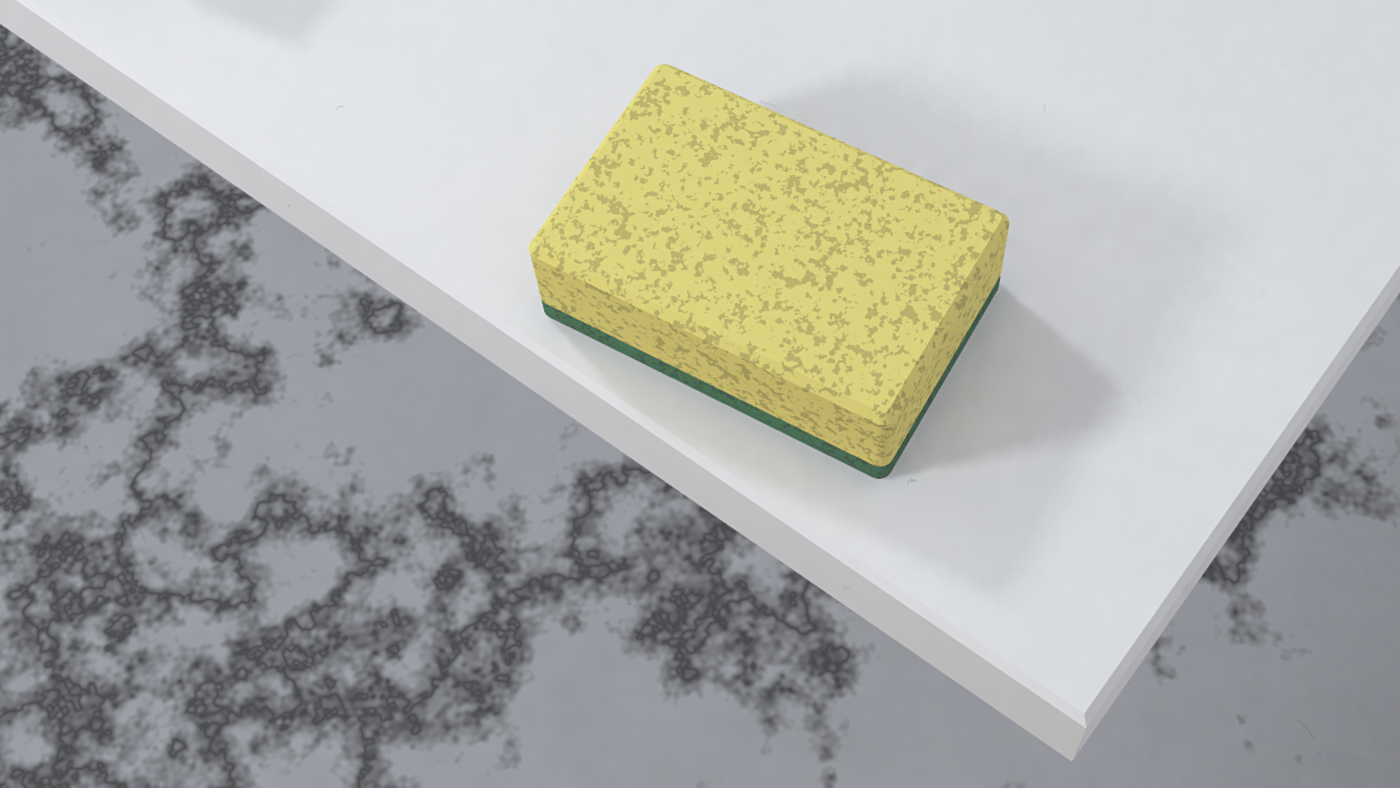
Seen from the camera, of pixel x=1246, y=573 and pixel x=628, y=129 the further one is pixel x=1246, y=573.
From the lens, the sponge at x=770, y=267 is about 447 mm away.
Comparing how far pixel x=749, y=402 and pixel x=237, y=346 are from the camera, the nearer is pixel x=749, y=402.
